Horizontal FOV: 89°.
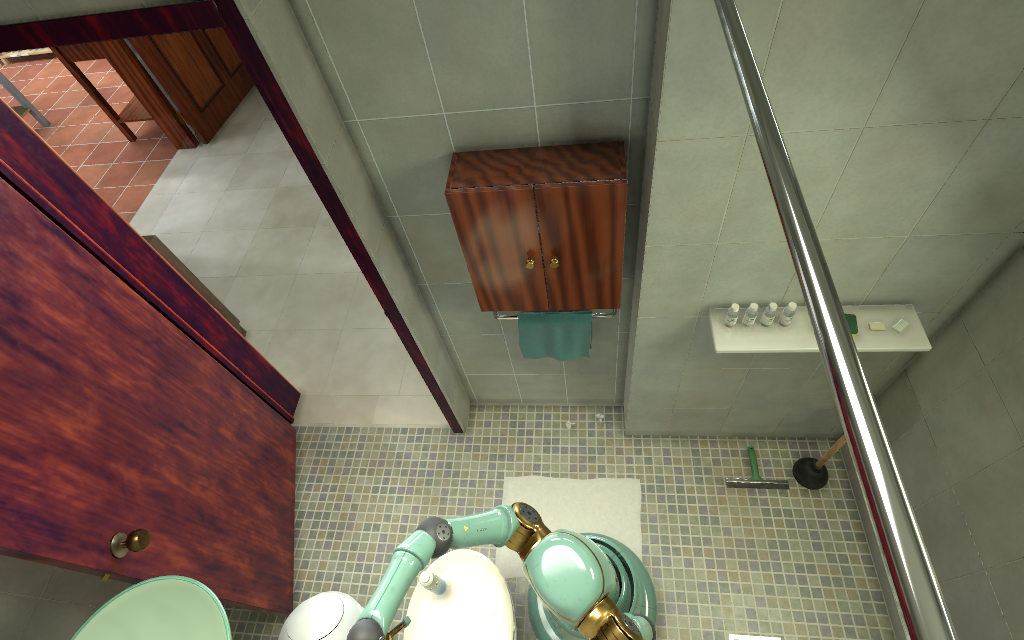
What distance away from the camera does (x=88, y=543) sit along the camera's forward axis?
132.2 cm

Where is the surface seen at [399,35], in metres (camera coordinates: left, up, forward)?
(0.243, 0.613, 1.135)

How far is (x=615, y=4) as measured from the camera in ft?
3.454

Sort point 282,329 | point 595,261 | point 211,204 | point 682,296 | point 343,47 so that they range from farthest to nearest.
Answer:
point 211,204
point 282,329
point 682,296
point 595,261
point 343,47

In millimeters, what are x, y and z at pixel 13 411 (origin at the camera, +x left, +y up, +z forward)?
(1155, -212, 1219)

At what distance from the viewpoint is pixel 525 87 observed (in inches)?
47.78

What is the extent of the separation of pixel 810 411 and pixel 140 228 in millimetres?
4342

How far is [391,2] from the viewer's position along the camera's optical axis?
42.50 inches

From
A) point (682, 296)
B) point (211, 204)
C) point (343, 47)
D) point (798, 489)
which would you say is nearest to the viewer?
point (343, 47)

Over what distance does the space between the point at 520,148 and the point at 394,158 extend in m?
0.342

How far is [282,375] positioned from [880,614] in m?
2.712

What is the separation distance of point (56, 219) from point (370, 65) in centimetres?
108.8

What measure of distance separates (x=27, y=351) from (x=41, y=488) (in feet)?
1.100

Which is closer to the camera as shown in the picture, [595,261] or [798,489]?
[595,261]

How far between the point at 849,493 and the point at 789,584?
467 millimetres

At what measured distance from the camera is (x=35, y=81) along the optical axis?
5403mm

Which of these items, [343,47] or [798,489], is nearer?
[343,47]

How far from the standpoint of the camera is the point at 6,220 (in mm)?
1334

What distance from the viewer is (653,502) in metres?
2.245

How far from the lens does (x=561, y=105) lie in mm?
1245

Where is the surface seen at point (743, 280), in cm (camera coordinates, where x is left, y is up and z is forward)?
(-64.9, 11.1, 147.5)

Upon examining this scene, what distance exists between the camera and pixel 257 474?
2.193 meters

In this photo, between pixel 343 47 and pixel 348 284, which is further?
pixel 348 284
